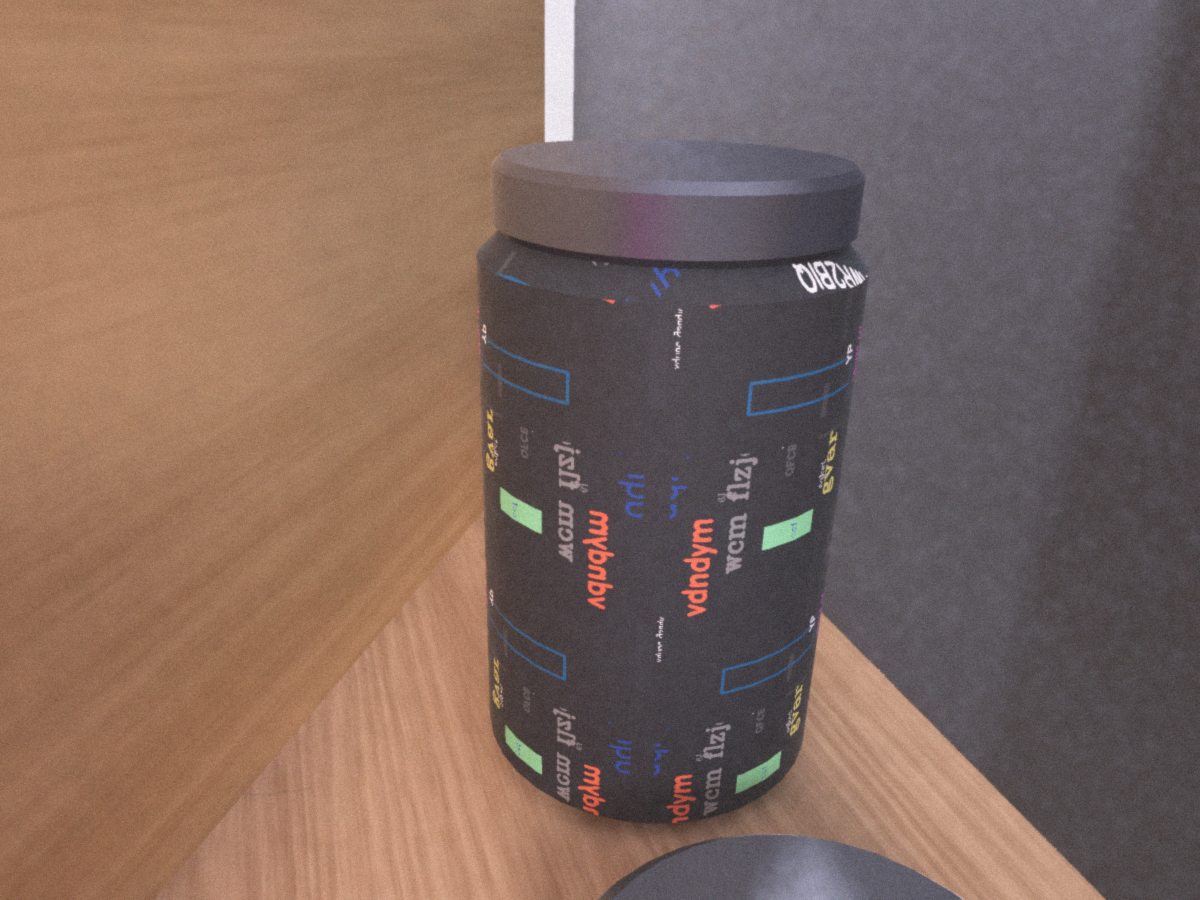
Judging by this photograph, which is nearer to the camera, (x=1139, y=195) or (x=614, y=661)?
(x=614, y=661)

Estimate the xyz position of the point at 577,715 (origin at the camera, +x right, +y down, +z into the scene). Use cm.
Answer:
(-0.5, 5.7, 20.1)

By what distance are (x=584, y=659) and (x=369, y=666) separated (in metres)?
0.098

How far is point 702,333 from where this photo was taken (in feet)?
0.533

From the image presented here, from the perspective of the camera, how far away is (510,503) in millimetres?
194

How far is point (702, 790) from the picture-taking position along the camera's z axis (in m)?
0.206

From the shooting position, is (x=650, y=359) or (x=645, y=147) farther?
(x=645, y=147)

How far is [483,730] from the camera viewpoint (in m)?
0.244

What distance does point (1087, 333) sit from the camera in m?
0.298

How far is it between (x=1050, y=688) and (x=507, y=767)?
0.208 meters

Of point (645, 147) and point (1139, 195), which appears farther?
point (1139, 195)

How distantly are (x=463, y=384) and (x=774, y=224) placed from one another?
17.8 centimetres

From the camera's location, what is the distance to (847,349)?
182 mm

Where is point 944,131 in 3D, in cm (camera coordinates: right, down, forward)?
(12.9, -12.0, 34.9)

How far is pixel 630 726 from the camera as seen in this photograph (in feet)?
0.650

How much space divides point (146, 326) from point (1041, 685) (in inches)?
12.24

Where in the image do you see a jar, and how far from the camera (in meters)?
(662,460), 0.172 meters

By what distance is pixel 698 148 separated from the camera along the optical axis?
0.674 ft
